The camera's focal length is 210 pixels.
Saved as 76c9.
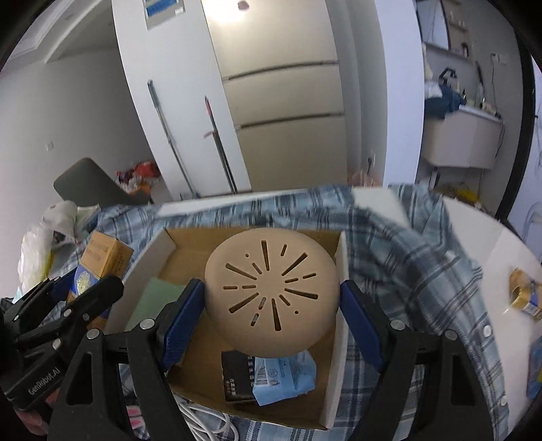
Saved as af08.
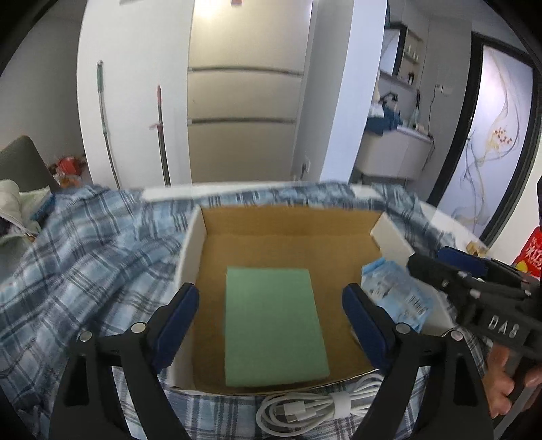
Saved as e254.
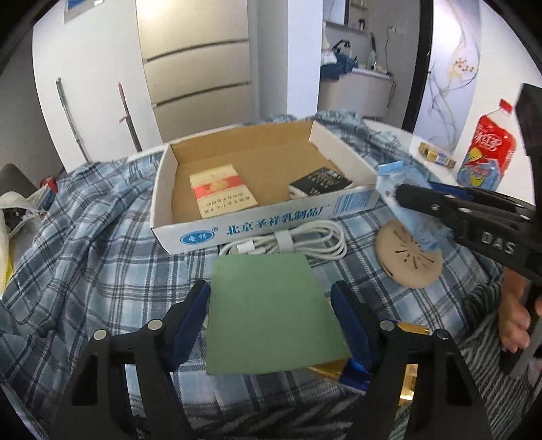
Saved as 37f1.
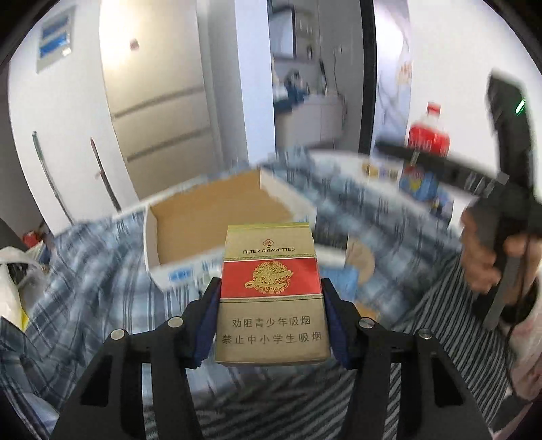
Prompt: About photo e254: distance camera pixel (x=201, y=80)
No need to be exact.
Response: 784 millimeters

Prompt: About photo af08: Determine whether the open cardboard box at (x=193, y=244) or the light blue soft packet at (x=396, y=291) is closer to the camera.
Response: the light blue soft packet

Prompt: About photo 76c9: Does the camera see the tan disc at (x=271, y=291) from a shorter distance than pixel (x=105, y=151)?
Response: yes

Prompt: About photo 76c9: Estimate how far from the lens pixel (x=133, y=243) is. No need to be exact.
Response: 324 millimeters

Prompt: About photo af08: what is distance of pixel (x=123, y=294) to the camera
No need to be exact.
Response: 161 millimeters

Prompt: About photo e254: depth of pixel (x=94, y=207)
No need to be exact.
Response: 216 millimeters

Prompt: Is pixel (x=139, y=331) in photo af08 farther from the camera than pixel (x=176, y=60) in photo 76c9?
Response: no

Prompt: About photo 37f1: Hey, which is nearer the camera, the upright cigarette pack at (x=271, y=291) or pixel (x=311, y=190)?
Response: the upright cigarette pack at (x=271, y=291)

